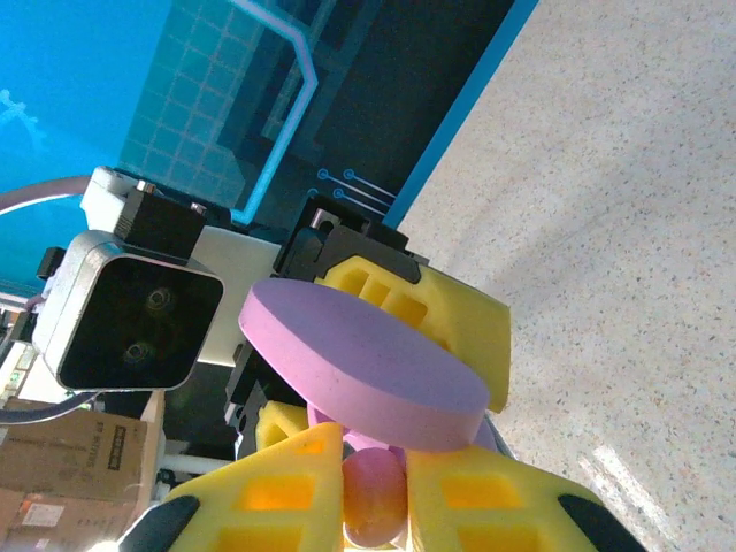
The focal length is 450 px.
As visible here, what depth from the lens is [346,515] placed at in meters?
0.077

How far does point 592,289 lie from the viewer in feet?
1.328

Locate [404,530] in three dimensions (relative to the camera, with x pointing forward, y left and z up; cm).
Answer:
(8.1, -0.6, -4.5)

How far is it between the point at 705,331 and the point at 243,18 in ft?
2.050

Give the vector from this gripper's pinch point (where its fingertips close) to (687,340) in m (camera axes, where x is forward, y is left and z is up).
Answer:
(0.235, -0.232, -0.010)

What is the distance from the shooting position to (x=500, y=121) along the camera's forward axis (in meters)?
0.595

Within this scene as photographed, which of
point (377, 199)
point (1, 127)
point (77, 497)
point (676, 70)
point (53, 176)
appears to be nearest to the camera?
point (676, 70)

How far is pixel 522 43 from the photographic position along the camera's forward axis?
60.8cm

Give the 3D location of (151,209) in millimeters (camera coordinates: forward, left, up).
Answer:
(148, 72, 23)

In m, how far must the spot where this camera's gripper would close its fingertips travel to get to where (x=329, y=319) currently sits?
0.028

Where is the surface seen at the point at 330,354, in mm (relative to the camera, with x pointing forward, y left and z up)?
(79, 7, -13)

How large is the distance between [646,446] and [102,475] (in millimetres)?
1965

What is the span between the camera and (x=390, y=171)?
76.5cm

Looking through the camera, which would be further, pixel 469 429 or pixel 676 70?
pixel 676 70

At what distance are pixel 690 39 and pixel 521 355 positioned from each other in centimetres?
32.5

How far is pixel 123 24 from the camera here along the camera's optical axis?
22.07 inches

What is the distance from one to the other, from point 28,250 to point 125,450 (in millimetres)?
1493

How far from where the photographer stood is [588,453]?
14.24 inches

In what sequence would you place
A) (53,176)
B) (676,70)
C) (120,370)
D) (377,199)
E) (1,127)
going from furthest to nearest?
(377,199), (53,176), (1,127), (676,70), (120,370)

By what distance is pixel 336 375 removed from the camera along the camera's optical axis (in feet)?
0.245

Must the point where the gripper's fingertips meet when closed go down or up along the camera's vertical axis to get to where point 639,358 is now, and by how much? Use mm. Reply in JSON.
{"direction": "down", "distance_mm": 27}

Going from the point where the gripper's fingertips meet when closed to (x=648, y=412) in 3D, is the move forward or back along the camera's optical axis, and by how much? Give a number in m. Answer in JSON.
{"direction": "forward", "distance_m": 0.242}

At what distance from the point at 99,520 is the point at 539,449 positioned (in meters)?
1.928

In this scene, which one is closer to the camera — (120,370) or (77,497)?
(120,370)

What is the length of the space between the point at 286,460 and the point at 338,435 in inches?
0.48

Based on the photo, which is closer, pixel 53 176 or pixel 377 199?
pixel 53 176

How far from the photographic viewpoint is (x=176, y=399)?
218.7 cm
